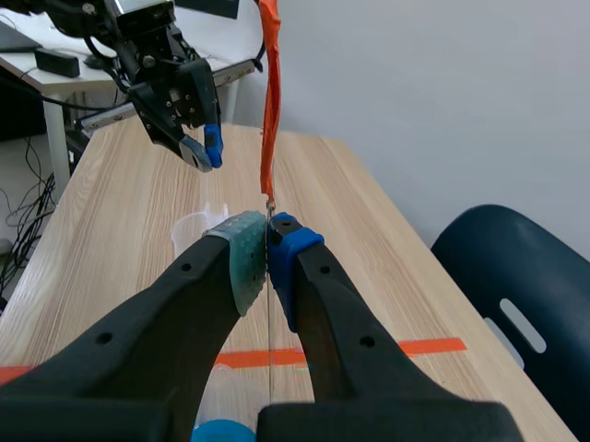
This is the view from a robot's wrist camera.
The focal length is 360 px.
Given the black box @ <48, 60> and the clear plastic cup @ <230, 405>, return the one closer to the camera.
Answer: the clear plastic cup
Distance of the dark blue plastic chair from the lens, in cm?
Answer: about 67.0 cm
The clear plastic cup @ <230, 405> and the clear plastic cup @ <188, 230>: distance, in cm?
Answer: about 19.6 cm
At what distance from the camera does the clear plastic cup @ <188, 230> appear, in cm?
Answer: about 42.5 cm
